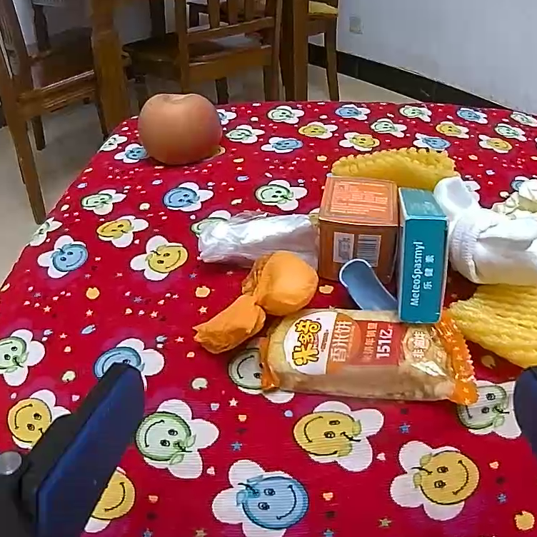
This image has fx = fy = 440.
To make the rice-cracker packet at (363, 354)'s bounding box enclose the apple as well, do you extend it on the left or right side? left
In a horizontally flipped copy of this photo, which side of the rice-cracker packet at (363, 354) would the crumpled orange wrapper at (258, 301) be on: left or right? right
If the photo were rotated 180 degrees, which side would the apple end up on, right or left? right
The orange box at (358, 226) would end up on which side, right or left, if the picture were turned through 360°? right
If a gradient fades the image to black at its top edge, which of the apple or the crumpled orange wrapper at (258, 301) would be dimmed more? the apple
